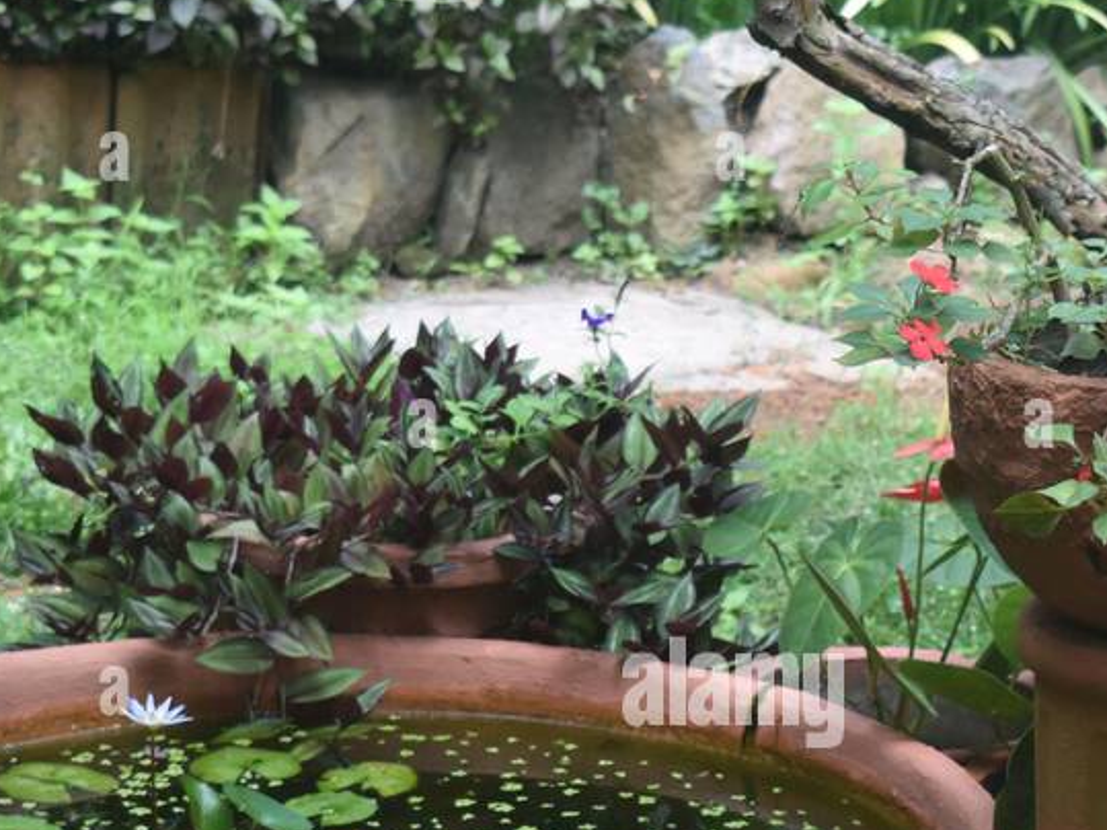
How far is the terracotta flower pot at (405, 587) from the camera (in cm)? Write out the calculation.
Endpoints: (324, 602), (510, 589)
Real size ≈ 27.8 cm
Size in the image = √((510 - 324)² + (602 - 589)²) = 186 px
Focal length ≈ 3050 px
Depth = focal length · real size / size in the image = 3050 · 27.8 / 186 = 455.9 cm
